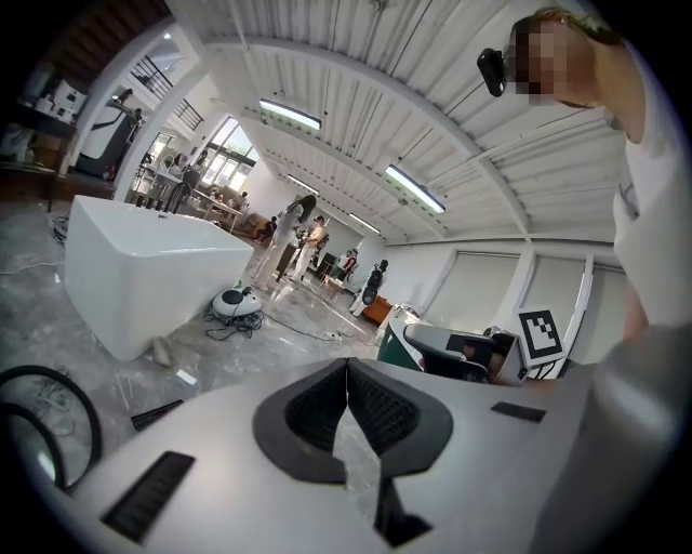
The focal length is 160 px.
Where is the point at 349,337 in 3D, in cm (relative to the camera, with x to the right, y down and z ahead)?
(9.2, 87.0, 244.8)

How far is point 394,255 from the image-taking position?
5.65 metres

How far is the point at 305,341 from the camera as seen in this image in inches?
65.62

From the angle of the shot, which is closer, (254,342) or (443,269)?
(254,342)

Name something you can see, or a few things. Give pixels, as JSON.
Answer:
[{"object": "nozzle", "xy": [158, 413]}]

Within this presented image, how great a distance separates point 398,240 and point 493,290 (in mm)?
3603

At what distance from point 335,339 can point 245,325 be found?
1187 mm

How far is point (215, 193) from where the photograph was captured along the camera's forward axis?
3.05m

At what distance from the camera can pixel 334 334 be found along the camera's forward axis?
217.0cm

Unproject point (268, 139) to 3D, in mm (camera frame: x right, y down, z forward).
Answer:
(-1979, -3747, 3292)

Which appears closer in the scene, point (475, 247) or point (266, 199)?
point (475, 247)

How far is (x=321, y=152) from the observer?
2712 millimetres

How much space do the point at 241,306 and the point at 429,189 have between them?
3274 mm

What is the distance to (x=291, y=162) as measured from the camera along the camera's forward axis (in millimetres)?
4184

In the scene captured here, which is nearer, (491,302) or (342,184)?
(491,302)

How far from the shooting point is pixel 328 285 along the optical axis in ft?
12.73

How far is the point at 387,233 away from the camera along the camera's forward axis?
520.3 cm

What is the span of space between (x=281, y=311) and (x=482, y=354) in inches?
83.42
